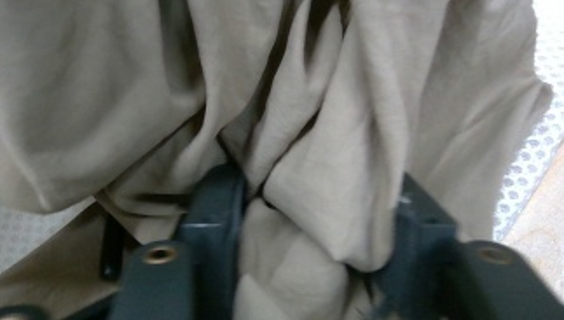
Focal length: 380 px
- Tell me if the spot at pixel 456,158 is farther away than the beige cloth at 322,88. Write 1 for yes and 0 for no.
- 1
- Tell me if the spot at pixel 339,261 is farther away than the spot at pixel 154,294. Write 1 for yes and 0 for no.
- 1
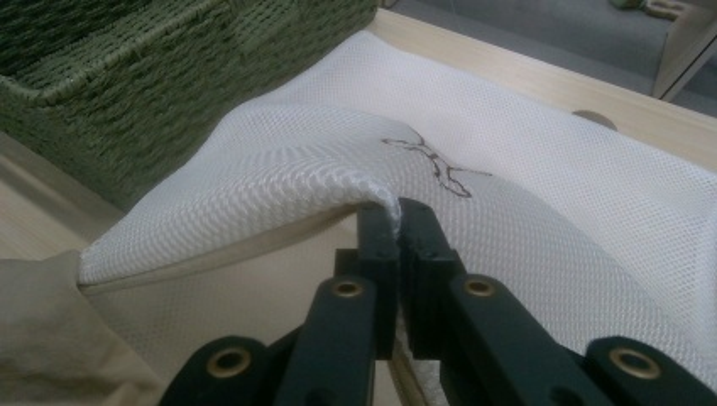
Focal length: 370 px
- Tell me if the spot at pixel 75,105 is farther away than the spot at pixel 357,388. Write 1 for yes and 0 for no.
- 1
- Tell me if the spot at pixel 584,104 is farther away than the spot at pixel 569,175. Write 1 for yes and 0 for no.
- 1
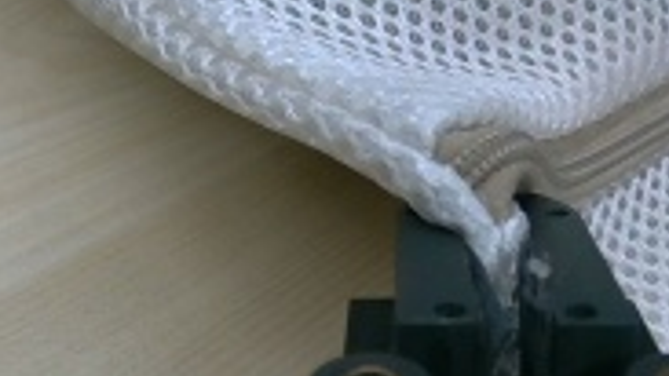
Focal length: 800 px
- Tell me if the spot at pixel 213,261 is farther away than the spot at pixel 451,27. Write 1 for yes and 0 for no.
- 1
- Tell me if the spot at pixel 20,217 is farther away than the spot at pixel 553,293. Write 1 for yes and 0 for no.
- 1
